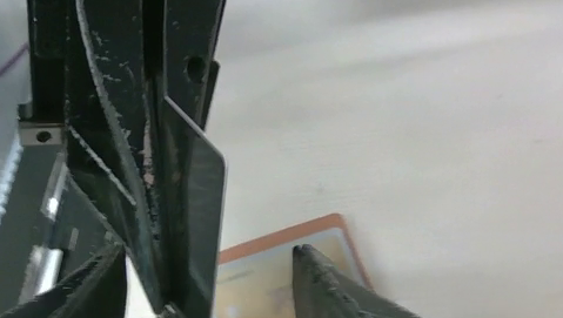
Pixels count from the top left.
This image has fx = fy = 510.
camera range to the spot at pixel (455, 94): 38.1 cm
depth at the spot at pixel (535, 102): 36.4 cm
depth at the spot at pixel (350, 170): 35.9 cm
